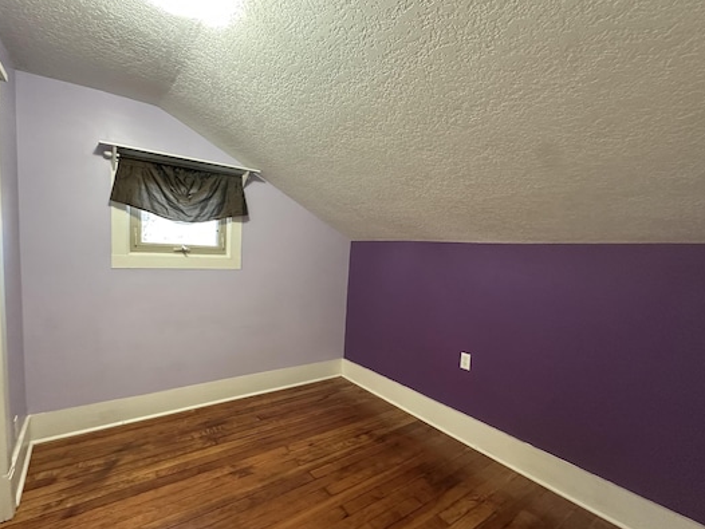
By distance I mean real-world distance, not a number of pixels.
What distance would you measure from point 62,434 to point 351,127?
2.57 metres

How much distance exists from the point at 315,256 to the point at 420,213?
118 centimetres

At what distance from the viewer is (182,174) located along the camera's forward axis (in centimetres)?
227

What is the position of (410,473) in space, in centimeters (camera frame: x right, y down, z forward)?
(33, 124, 189)

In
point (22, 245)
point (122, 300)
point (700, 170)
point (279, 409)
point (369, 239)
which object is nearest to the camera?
point (700, 170)

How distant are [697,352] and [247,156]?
2752 mm

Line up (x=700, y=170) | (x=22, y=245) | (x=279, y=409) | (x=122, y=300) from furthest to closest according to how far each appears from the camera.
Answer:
(x=279, y=409) > (x=122, y=300) > (x=22, y=245) > (x=700, y=170)

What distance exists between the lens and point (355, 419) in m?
2.46

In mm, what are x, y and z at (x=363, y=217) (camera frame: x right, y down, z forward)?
(75, -360, 2668)

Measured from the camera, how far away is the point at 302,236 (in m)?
2.98

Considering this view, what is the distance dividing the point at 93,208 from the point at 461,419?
2868mm

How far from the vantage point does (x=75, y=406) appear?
1948mm

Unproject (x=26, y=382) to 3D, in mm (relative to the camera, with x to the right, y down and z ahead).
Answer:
(-1972, 714, 1791)

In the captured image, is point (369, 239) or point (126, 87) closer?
point (126, 87)

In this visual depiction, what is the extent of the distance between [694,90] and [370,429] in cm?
230

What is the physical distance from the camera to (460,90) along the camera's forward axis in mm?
1293

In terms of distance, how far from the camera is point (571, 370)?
193 cm

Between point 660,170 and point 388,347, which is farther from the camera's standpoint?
point 388,347

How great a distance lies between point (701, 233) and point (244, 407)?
9.31ft

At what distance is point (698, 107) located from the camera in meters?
1.08

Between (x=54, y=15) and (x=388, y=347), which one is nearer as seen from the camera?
(x=54, y=15)

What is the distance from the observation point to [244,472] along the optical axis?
1.75 m

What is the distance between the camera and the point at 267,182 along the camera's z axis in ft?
8.91
